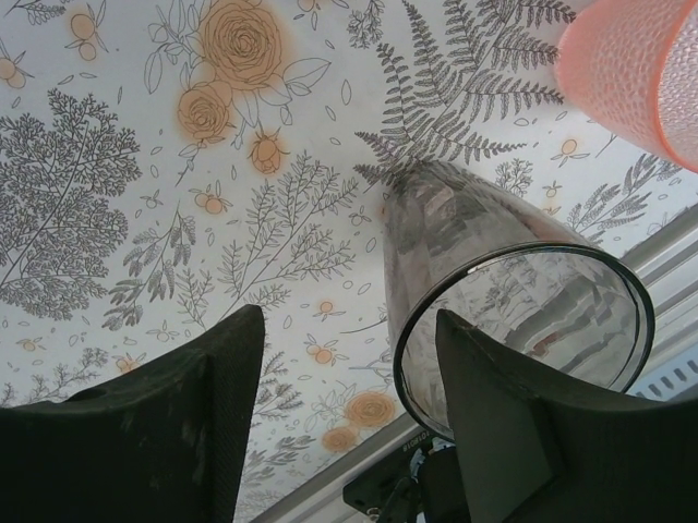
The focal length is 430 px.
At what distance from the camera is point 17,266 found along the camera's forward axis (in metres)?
0.268

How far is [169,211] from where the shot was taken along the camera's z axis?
0.255 metres

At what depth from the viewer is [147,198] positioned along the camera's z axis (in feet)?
0.821

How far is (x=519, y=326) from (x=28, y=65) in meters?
0.267

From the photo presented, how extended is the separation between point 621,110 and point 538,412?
0.484 feet

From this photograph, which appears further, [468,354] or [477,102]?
[477,102]

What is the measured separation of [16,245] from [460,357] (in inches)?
10.97

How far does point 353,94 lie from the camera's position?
0.228 meters

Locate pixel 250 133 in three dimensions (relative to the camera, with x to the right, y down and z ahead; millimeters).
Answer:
(-52, -71, 235)

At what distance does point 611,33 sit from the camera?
166mm

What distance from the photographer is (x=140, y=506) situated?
0.226ft

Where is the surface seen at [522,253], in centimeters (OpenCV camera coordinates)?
(4.9, -0.2, 11.8)

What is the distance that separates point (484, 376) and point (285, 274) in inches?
7.75

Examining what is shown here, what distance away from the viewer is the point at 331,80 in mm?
224

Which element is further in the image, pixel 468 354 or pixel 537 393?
pixel 468 354

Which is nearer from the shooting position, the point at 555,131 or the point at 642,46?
the point at 642,46

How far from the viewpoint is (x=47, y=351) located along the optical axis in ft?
0.981
